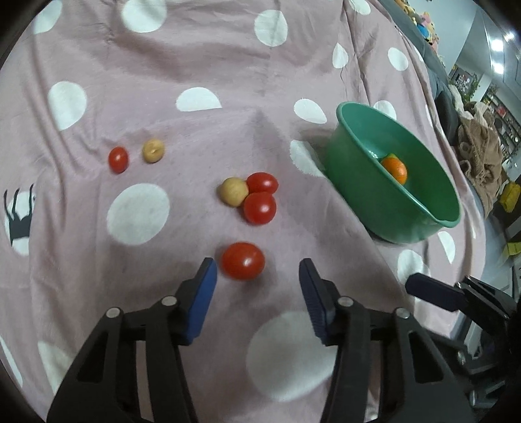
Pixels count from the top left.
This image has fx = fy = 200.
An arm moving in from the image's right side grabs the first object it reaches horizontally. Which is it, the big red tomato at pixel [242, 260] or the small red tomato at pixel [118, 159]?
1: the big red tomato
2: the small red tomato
1
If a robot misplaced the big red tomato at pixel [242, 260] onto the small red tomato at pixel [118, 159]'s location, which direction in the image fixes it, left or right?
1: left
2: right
2
